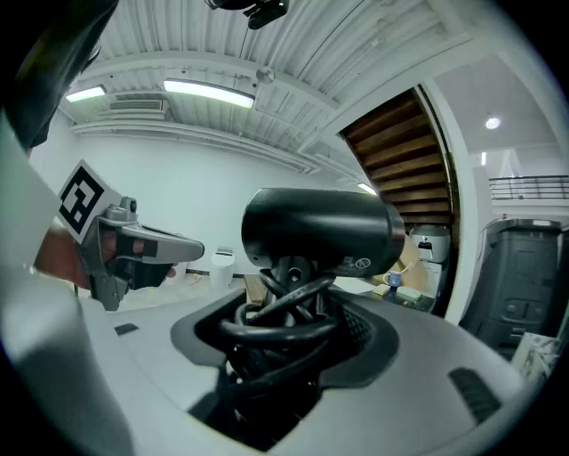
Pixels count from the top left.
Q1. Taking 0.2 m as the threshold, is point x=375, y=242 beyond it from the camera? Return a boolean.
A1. False

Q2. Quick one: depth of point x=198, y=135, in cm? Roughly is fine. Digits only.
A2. 195

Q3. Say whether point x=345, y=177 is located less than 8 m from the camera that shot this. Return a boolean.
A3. True

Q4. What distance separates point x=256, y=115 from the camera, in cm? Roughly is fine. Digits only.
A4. 188

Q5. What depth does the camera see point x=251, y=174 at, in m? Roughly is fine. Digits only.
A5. 2.67

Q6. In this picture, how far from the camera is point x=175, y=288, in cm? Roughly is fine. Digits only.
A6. 158

